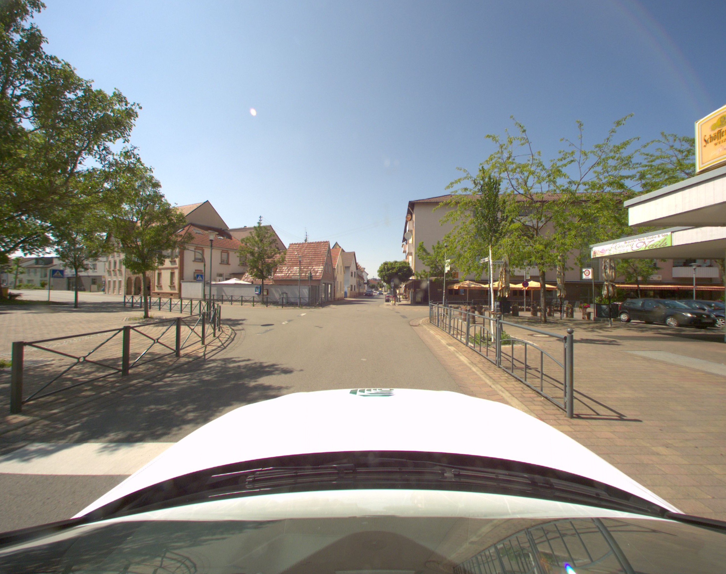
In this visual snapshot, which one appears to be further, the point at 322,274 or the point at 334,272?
the point at 334,272

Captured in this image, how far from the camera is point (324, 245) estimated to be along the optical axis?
34.0 m

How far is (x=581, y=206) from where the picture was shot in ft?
38.4

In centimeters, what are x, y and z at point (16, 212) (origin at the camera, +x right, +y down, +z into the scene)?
(-674, -137, 520)

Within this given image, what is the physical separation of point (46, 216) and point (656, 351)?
14.3m

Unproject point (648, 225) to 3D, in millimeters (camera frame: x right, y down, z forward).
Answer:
(5301, -1116, 5139)

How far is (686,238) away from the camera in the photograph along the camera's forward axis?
6.91m

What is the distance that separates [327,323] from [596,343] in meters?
10.2

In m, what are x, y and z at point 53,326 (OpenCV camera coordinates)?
(-12.81, 1.66, 11.06)

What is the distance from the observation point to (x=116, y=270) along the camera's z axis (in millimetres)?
45109

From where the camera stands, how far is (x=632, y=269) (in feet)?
100

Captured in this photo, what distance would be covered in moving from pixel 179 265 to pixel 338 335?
3399 cm

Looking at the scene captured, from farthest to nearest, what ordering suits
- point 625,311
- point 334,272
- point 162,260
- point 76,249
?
point 334,272
point 76,249
point 625,311
point 162,260

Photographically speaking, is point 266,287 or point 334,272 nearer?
point 266,287

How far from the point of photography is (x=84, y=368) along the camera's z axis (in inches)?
220

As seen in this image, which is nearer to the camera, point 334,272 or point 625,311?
point 625,311

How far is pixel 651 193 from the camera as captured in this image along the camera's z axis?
464 centimetres

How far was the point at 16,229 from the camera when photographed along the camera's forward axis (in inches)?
224

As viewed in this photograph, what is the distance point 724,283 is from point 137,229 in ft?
72.5

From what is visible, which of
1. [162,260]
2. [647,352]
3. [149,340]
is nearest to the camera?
[647,352]

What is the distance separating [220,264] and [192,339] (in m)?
33.6

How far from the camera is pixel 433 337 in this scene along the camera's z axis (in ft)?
30.7

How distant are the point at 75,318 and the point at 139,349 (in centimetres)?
1119
